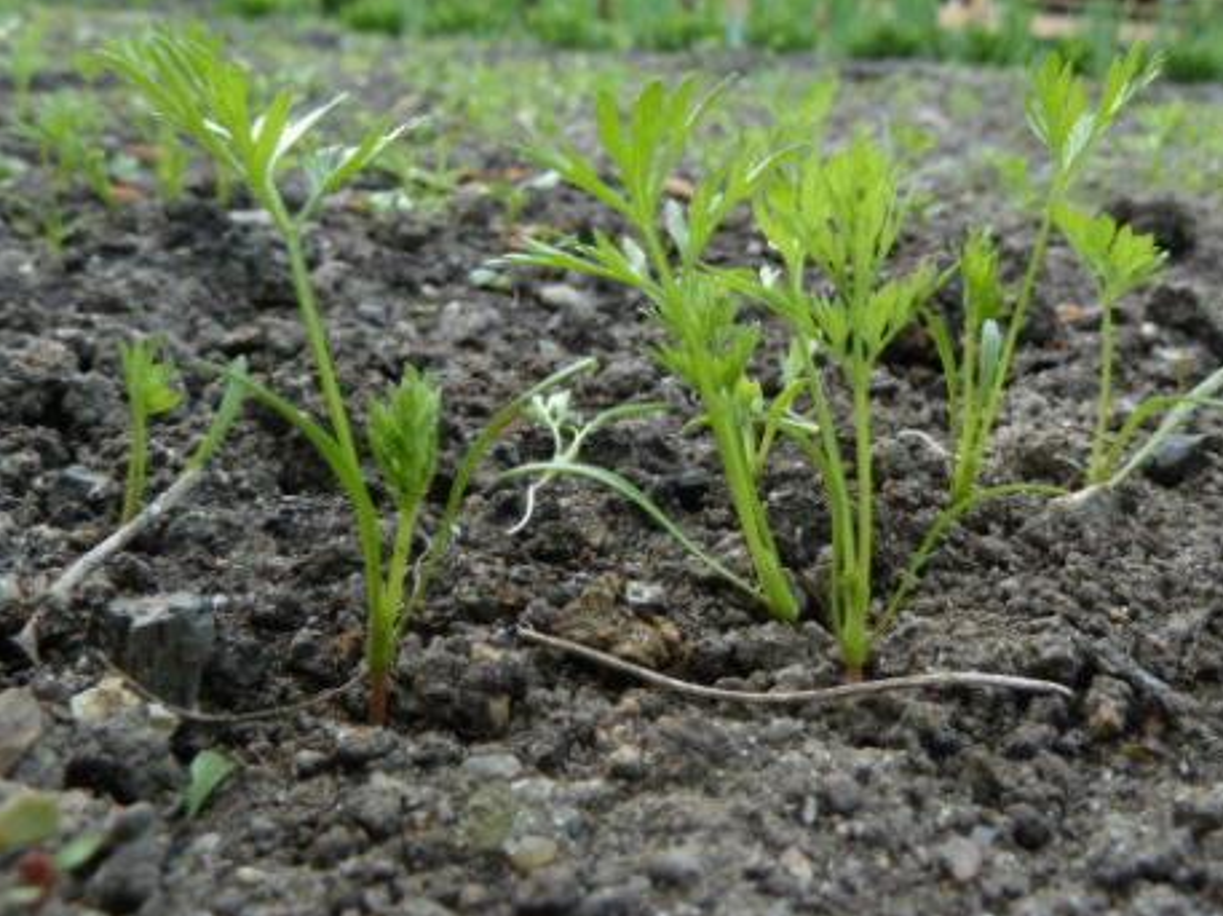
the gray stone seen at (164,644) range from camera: 237 mm
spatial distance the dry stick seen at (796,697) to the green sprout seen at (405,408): 61 mm
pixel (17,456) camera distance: 260 mm
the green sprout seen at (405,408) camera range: 236 mm
